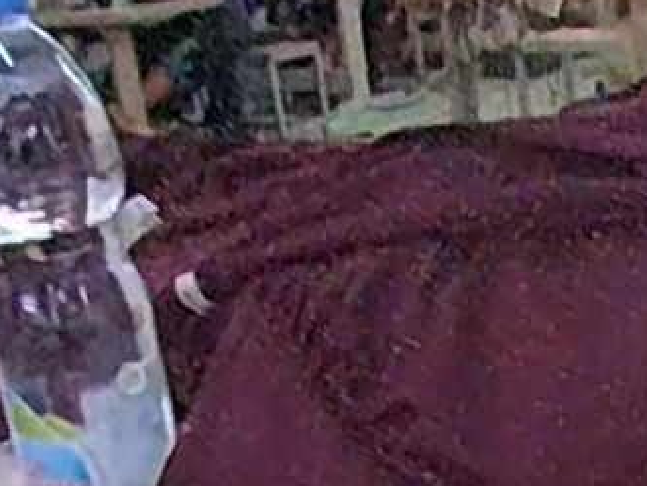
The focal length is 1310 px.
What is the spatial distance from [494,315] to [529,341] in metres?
0.024

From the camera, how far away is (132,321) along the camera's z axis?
2.318 ft

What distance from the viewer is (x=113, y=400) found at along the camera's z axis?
0.700 m

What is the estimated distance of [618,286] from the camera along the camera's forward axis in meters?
0.713

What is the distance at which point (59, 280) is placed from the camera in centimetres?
67.2

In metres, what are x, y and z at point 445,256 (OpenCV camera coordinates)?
(0.066, 0.007, 0.707)

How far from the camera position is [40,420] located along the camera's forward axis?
674 millimetres

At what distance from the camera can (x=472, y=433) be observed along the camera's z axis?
25.66 inches

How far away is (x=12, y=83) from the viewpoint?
67.0 cm

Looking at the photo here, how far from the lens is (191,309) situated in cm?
77.5

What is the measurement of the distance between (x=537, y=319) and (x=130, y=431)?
0.225m

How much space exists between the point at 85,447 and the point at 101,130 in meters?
0.161

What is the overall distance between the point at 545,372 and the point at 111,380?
0.750ft

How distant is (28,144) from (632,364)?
324 millimetres

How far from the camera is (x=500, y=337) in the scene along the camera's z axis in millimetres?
682

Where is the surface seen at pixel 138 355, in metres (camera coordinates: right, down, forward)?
(-0.098, 0.060, 0.711)

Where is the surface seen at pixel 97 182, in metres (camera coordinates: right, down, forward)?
(-0.110, -0.030, 0.661)

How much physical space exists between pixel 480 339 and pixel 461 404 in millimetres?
39
